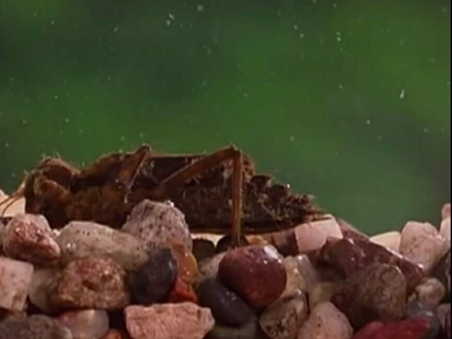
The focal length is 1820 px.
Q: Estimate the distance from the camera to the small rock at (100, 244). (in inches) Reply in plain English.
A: Around 9.0 inches.
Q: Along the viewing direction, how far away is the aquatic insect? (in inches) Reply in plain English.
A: 9.6 inches from the camera.
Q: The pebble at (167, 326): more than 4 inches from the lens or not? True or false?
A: True.
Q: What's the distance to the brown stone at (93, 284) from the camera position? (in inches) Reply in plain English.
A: I'd estimate 8.8 inches.
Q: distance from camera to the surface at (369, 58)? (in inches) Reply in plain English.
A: That's 10.1 inches.
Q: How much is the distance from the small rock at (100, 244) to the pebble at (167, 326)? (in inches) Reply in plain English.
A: My estimate is 0.5 inches.
